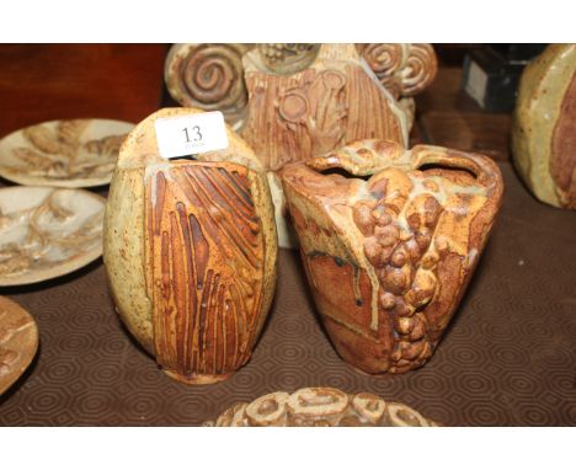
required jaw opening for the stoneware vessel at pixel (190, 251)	12 cm
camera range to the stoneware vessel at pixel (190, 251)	76 cm
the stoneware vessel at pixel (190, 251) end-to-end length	19 cm
